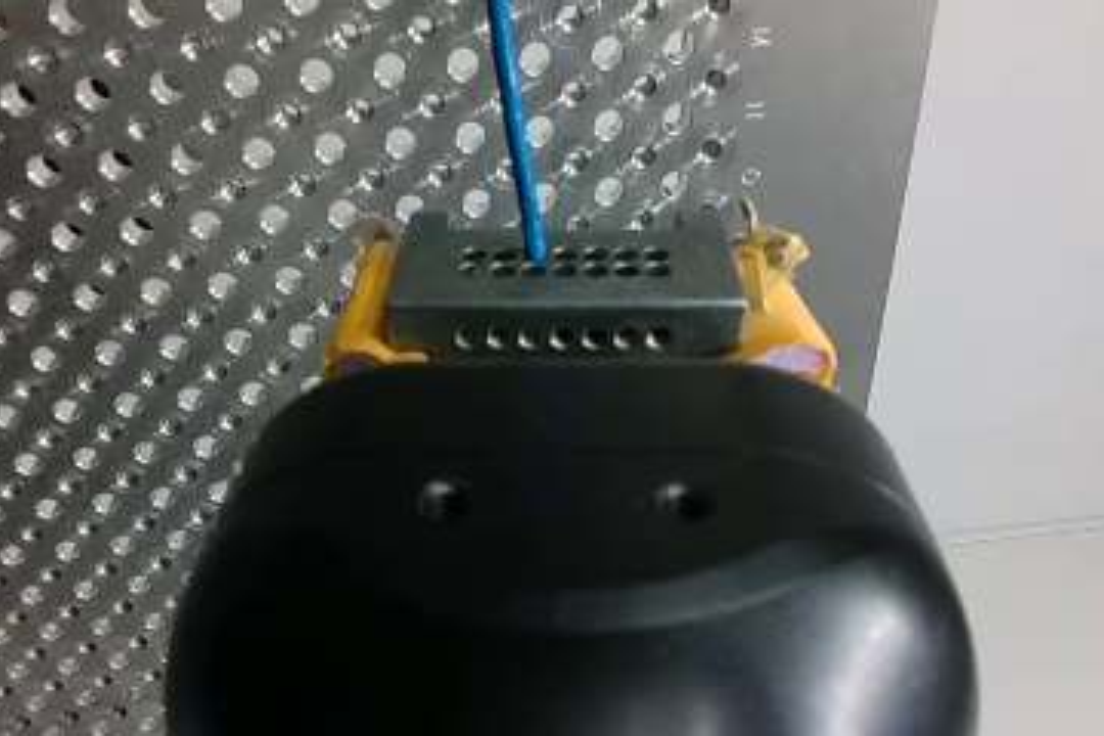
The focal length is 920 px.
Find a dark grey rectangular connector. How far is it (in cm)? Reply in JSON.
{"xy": [636, 292], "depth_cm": 12.1}
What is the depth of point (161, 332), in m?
0.293
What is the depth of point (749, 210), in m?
0.278
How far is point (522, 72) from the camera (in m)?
0.258
